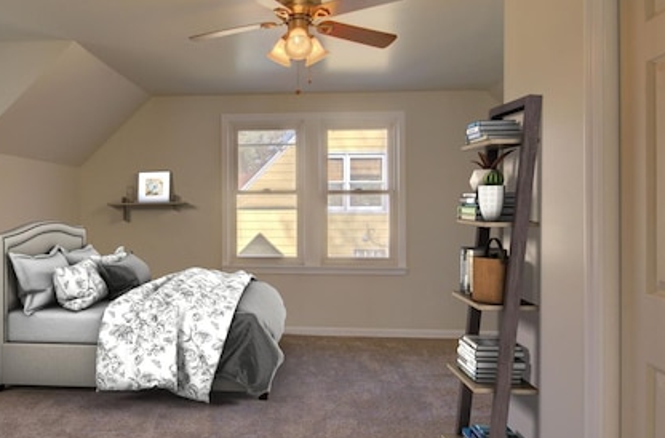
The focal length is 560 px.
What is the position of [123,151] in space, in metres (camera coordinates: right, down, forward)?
(-2.23, -0.73, 5.78)

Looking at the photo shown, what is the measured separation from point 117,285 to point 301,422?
5.91 ft

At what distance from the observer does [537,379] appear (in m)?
2.36

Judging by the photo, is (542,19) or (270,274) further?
(270,274)

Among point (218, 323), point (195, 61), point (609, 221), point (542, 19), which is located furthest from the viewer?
point (195, 61)

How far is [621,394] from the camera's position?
6.34 feet

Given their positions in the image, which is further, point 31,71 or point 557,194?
point 31,71

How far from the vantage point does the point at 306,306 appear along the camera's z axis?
19.2ft

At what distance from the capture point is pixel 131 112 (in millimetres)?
5661

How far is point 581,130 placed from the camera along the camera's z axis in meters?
2.01

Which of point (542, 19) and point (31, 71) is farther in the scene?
point (31, 71)

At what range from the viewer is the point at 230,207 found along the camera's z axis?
229 inches

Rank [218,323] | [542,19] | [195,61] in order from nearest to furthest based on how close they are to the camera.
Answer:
1. [542,19]
2. [218,323]
3. [195,61]

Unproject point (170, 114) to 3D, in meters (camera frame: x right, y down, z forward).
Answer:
(-1.73, -1.11, 5.80)

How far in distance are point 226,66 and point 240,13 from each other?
52.8 inches

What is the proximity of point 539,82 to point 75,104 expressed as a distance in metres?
3.70

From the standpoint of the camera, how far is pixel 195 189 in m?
5.84

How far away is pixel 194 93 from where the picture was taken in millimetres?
5685

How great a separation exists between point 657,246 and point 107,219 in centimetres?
520

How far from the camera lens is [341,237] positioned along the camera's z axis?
5.90 meters

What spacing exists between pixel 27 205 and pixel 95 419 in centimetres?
216

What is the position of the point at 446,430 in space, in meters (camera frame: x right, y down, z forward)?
(0.65, 1.23, 3.41)

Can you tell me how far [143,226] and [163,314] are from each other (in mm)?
2408
